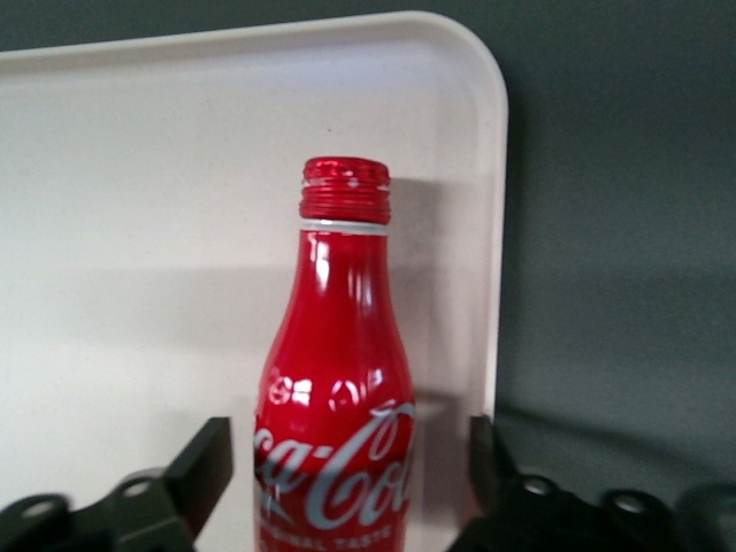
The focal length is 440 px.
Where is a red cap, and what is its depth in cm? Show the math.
Location: (346, 189)
Opposite edges: (304, 185), (388, 192)
Apparent size = √((388 - 304)² + (192 - 185)²) = 84 px
True size ≈ 2.6 cm
Distance from the camera = focal length × true size / apparent size = 440 × 2.6 / 84 = 13.6 cm
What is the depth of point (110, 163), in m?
0.199
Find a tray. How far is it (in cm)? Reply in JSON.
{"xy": [154, 154], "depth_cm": 19.4}
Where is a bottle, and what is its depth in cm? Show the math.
Location: (336, 393)
Opposite edges: (269, 354), (404, 354)
Apparent size = 404 - 269 = 135 px
True size ≈ 4.1 cm
Distance from the camera = focal length × true size / apparent size = 440 × 4.1 / 135 = 13.4 cm
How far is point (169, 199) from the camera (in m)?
0.193
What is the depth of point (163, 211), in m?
0.194
